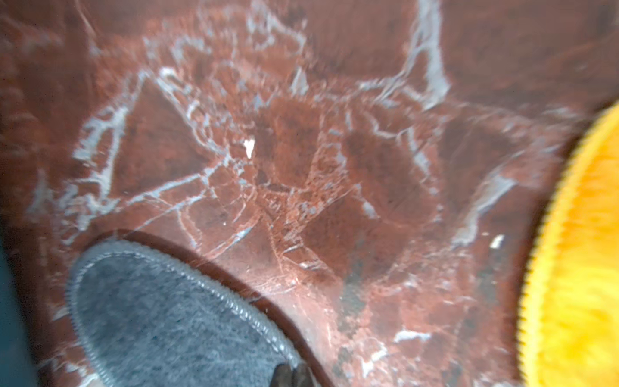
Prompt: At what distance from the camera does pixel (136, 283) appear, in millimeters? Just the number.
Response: 116

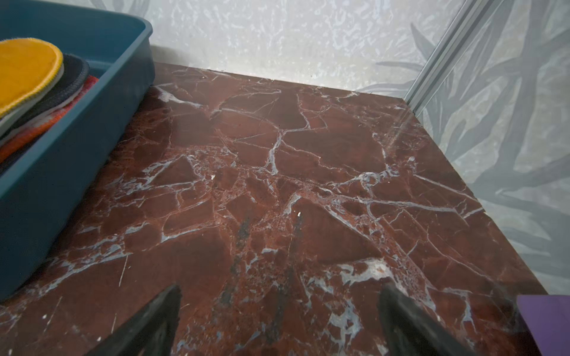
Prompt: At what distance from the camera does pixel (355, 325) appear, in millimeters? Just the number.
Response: 156

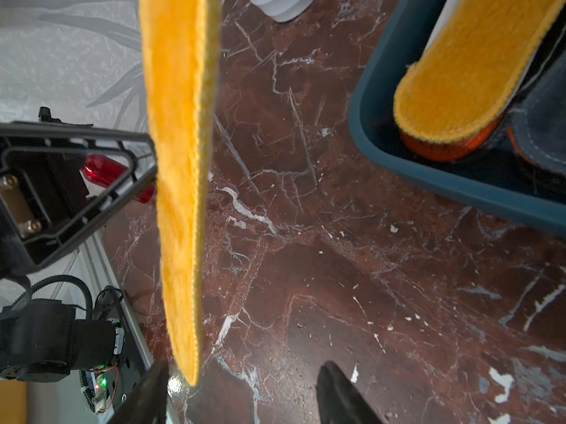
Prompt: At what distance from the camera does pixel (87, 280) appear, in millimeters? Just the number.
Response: 501

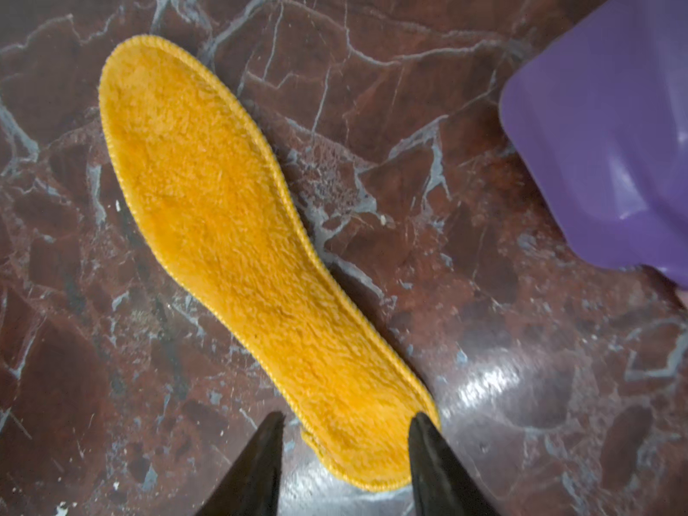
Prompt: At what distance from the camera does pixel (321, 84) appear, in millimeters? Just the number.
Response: 135

